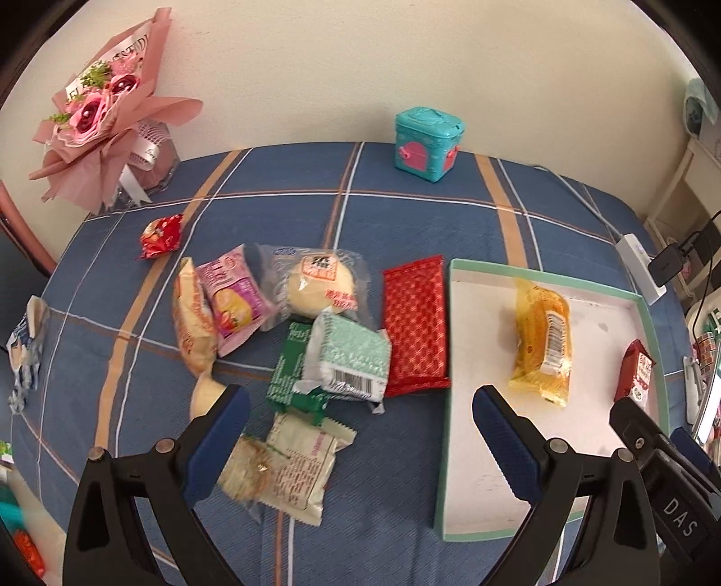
The mint green pack near x=352, y=355 is at a depth of 18.2 cm.
The pink pack near x=237, y=299 is at a depth of 21.8 cm.
The small red candy pack near x=161, y=235 is at a depth of 25.9 cm.
The cream pack near x=295, y=469 is at a depth of 16.9 cm.
The red patterned bar near x=416, y=325 is at a depth of 21.6 cm.
The teal toy box near x=428, y=142 is at a depth of 28.9 cm.
